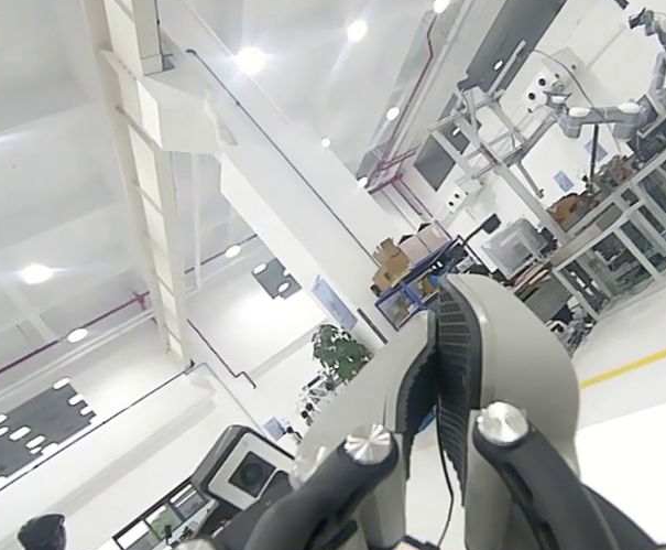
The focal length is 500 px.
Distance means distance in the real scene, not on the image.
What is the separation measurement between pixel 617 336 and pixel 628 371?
745 millimetres

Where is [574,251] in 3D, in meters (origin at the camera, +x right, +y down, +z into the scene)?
(2.072, -0.194, 3.879)

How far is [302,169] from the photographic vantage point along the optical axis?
6.936 metres

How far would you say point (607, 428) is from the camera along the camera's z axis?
0.622 m

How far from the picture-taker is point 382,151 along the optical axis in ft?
34.866

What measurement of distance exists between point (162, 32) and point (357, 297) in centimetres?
436.1

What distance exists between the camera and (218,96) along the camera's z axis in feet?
23.814

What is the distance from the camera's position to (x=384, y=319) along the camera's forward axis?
605.8cm

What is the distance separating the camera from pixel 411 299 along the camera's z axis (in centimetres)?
568.3

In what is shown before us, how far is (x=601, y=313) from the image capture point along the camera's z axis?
406.2cm

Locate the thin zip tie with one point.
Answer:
[447,482]

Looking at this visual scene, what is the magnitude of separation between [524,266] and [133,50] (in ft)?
18.126

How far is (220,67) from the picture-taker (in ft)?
24.112

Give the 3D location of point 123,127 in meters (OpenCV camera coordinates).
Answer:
(-2.997, -2.177, 8.430)
